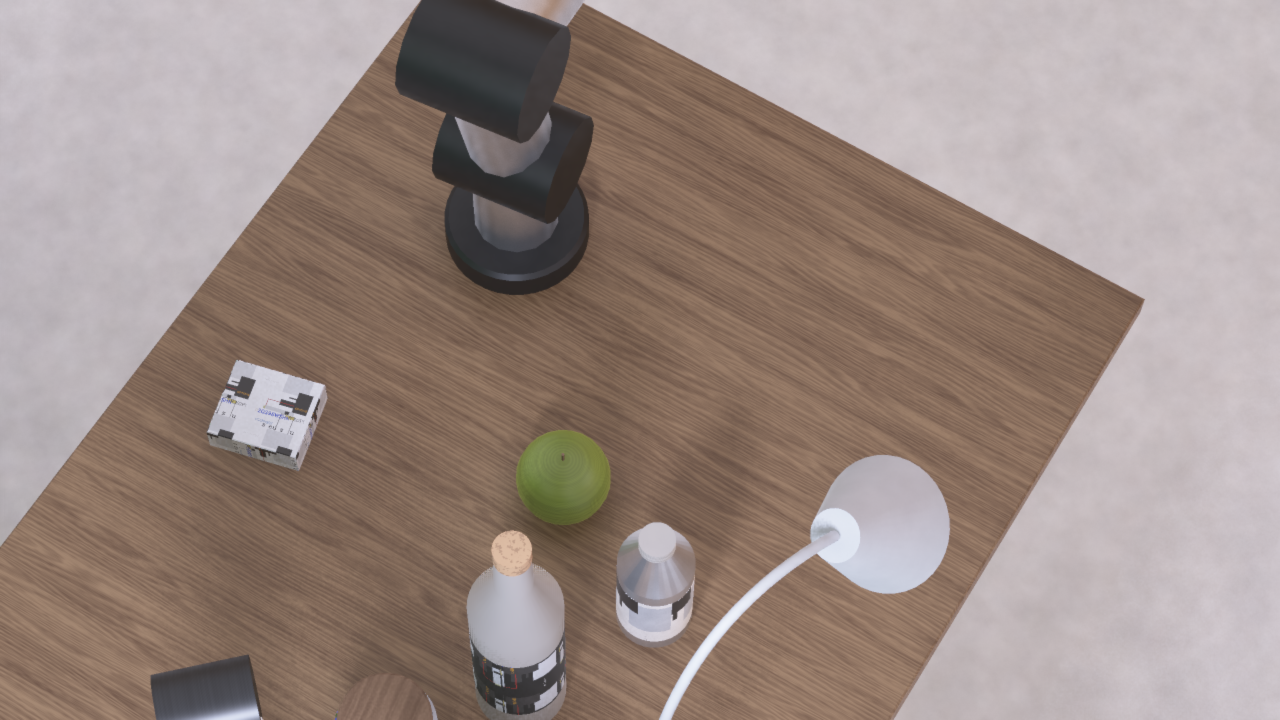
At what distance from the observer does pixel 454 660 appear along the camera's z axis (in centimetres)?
248.5

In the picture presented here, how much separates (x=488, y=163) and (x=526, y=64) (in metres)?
0.202

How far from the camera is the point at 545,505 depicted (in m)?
2.489

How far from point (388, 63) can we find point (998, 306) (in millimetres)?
605

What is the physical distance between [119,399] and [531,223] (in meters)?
0.391

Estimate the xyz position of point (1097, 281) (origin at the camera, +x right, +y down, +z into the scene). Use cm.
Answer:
(40.9, -7.0, 265.2)

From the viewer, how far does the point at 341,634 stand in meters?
2.494

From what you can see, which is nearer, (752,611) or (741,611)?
(741,611)

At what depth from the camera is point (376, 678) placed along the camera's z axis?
2.369 m

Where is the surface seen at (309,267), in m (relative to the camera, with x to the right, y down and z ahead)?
(-0.295, -0.083, 2.647)

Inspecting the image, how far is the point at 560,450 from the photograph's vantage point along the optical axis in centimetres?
249.1

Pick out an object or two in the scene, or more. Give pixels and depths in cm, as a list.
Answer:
- box (267,415): 255.1 cm

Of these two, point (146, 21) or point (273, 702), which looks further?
point (146, 21)

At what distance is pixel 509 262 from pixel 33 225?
118.3 cm

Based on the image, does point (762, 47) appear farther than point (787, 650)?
Yes

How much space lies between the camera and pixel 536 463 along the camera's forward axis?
2.490 metres

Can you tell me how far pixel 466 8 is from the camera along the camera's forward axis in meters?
2.295

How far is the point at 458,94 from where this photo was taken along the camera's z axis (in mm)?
2296
